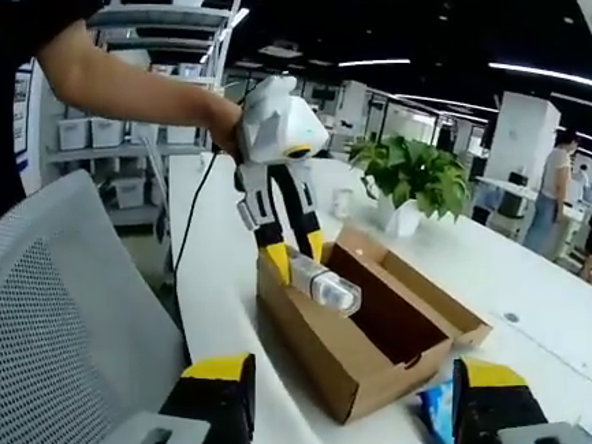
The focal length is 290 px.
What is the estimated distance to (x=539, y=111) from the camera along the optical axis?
370.9 cm

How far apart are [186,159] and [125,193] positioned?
3.891 feet

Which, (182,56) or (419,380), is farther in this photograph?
(182,56)

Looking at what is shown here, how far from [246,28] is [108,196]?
407.3cm

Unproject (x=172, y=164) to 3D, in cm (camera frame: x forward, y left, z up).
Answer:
(135.9, 63.4, 28.4)

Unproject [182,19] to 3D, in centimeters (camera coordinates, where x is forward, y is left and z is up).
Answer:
(188.8, 106.5, 168.1)

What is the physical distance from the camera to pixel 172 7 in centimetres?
162.1

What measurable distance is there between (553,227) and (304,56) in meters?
5.75

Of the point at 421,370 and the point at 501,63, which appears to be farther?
the point at 501,63

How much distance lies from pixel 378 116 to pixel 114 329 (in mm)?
6342

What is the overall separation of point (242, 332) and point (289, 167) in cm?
26.2

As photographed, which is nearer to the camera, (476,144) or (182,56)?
(182,56)

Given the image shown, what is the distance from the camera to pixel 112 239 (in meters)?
0.29

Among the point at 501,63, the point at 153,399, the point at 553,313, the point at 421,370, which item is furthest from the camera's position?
the point at 501,63

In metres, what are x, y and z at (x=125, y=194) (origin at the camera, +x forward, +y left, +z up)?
(2.251, 1.541, 0.237)

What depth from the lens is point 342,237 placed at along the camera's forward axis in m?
0.55

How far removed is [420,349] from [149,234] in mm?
2469

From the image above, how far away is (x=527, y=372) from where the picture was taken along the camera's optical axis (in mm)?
327

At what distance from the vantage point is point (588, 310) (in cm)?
47.5

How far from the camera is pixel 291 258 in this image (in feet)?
1.00

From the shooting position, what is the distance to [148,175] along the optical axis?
2.37 m

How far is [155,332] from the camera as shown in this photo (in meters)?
0.31

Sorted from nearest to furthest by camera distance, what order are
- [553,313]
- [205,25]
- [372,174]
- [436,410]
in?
[436,410] < [553,313] < [372,174] < [205,25]
